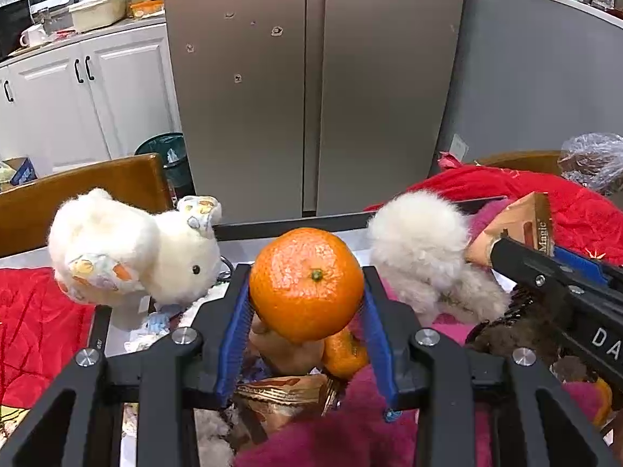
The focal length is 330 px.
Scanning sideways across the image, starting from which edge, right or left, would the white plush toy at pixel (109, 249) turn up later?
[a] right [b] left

a

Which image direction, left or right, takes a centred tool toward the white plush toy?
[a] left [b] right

a

